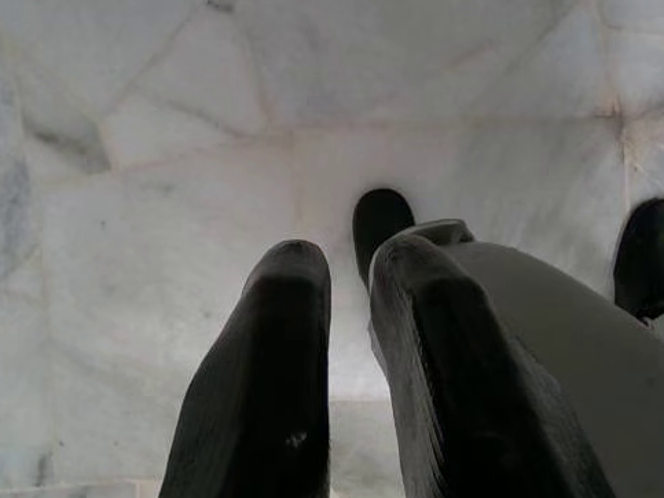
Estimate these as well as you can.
Please report the distance between the lens and the marble floor at (73, 96). -> 66.8 centimeters
Distance, the marble floor at (73, 96) to the surface at (212, 153)? -> 18.9 centimeters
How much is the distance from the surface at (206, 94) to the surface at (266, 94)? -> 7.2 centimeters
The surface at (266, 94) is how far from the camera? -> 65.5 centimeters
What's the distance to the surface at (206, 94) from the camera position? -> 65.8 centimeters
distance camera the surface at (212, 153) -> 66.7 centimeters
How far do you reckon the surface at (151, 253) is from the surface at (652, 7)? -> 65.4 centimeters
What is the distance between the surface at (76, 44) and the surface at (171, 57), measured point to point? -> 12.2 centimeters
